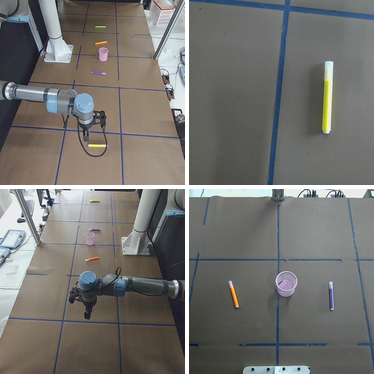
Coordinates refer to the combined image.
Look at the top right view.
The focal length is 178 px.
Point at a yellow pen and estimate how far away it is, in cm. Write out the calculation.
Pixel: (327, 97)
Endpoints: (326, 133), (329, 61)
Size in pixels = √((329 - 326)² + (133 - 61)²) = 72 px
True size ≈ 13.4 cm
Distance = focal length × true size / size in pixels = 178 × 13.4 / 72 = 33.1 cm
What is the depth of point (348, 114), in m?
0.343
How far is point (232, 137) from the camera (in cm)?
33.5
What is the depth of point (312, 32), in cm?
33.8
